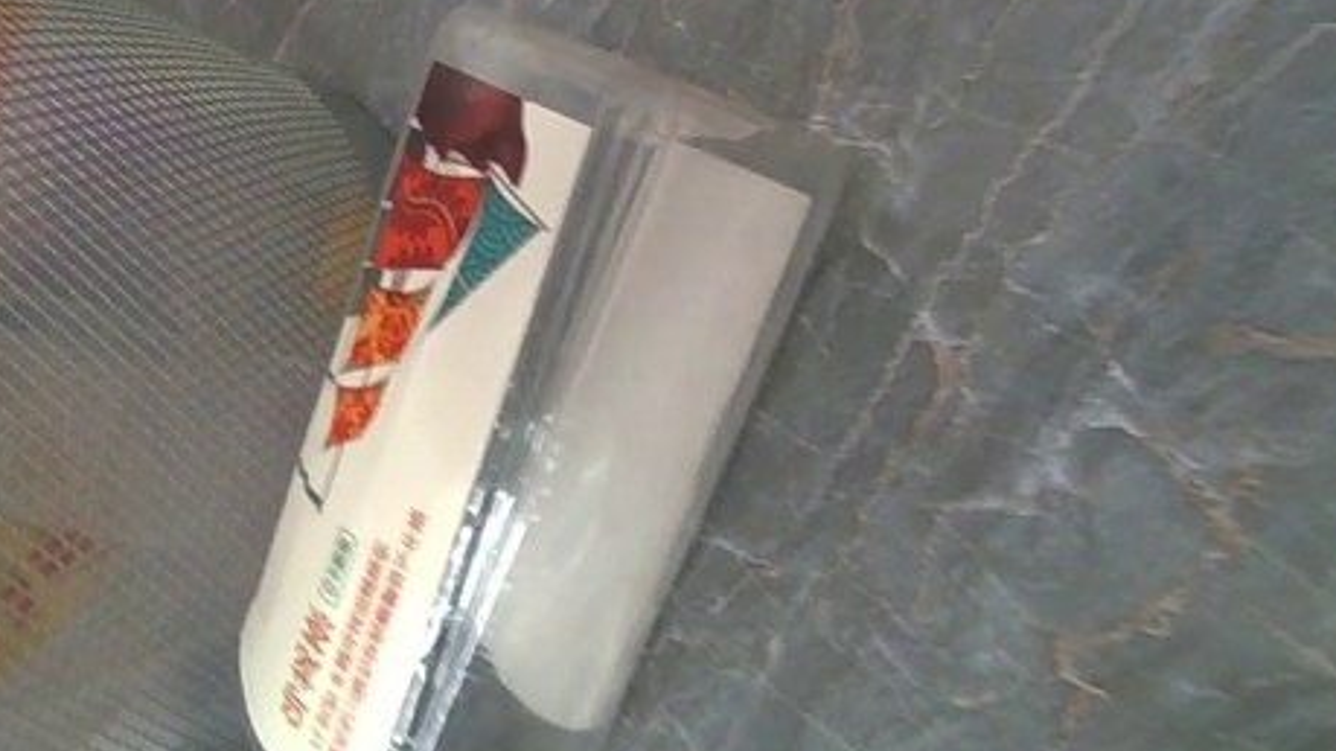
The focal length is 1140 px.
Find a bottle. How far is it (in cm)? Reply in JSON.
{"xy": [592, 245], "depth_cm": 15.8}
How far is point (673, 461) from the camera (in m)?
0.185
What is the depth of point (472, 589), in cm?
17.3
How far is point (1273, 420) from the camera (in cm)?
15.7
